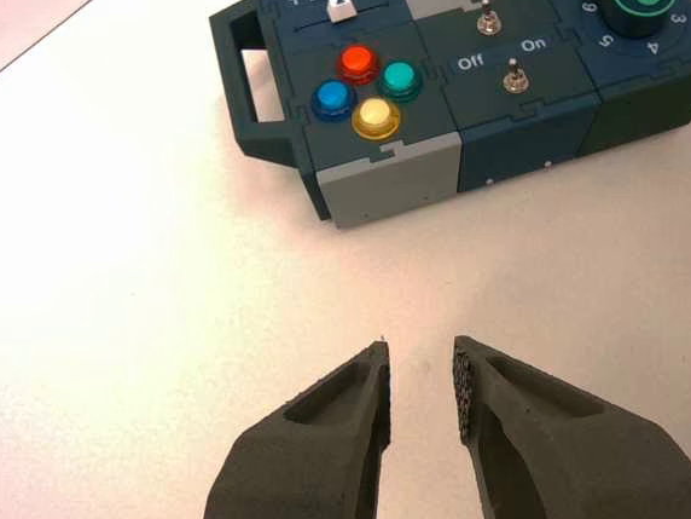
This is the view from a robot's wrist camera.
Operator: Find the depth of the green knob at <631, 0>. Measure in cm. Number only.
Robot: 34.2
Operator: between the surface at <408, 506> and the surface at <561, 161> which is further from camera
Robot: surface at <561, 161>
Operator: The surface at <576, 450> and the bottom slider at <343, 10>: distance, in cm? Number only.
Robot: 38.2
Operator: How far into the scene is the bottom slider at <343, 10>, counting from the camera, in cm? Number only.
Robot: 39.0
